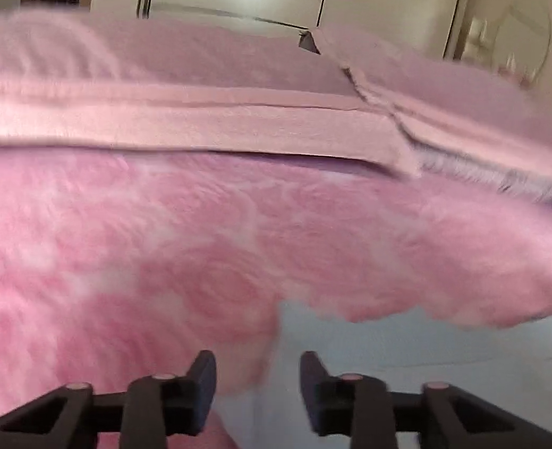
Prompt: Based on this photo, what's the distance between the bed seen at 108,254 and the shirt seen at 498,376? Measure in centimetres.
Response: 32.0

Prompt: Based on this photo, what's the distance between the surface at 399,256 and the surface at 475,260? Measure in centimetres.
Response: 12.8

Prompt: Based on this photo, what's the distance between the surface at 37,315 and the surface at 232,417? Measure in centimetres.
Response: 14.4

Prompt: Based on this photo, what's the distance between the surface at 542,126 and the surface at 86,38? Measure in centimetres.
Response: 92.7

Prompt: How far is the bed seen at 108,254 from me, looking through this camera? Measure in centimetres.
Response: 30.3

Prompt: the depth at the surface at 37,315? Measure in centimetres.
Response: 22.2

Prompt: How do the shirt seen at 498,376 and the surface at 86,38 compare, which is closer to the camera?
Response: shirt seen at 498,376

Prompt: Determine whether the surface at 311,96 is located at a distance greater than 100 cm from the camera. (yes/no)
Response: no

